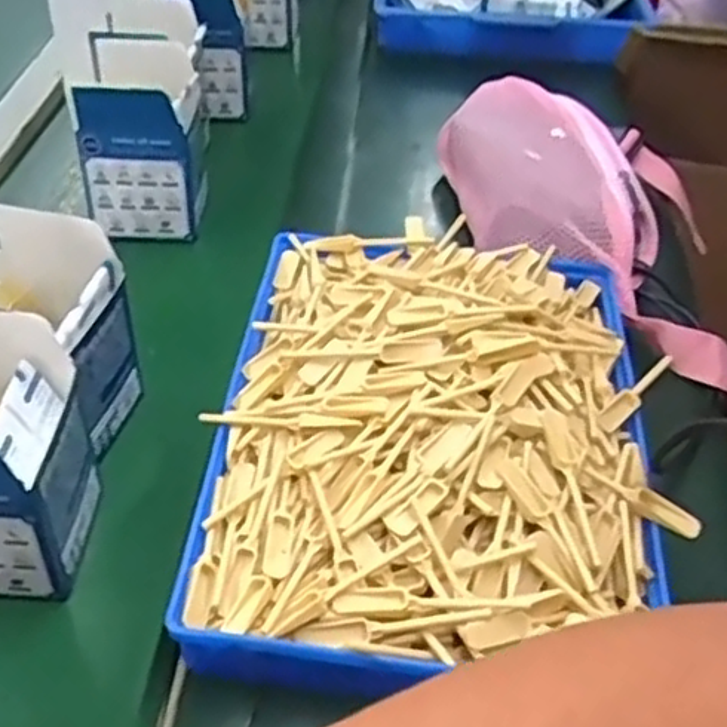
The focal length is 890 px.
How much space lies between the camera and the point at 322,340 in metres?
0.518

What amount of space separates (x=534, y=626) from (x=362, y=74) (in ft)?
2.128

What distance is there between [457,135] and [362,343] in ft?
0.949

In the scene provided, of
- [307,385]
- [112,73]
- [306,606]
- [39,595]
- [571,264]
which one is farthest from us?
[112,73]

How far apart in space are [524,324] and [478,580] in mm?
186

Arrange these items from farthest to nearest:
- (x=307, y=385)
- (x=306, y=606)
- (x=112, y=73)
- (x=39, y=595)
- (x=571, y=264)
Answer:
(x=112, y=73)
(x=571, y=264)
(x=307, y=385)
(x=39, y=595)
(x=306, y=606)

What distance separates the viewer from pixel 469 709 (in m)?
0.267

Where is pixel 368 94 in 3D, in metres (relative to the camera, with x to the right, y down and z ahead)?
(0.005, -0.262, 0.882)

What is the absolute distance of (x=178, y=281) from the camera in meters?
0.726

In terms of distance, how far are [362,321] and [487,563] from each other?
16.8 centimetres

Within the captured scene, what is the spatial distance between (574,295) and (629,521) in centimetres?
18.9

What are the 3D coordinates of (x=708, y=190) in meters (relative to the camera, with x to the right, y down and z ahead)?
(0.405, -0.202, 1.069)

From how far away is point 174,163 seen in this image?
65.5cm

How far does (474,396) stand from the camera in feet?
1.626

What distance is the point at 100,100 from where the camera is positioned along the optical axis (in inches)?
24.28

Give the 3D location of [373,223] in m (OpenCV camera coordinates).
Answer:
(0.007, -0.114, 0.730)

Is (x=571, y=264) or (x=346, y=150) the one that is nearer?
(x=571, y=264)

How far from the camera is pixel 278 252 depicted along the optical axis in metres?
0.610

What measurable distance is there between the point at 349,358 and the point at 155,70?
12.62 inches

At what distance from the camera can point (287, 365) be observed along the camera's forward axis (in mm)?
508

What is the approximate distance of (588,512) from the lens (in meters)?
0.461

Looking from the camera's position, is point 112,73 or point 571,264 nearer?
point 571,264

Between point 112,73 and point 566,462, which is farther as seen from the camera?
point 112,73
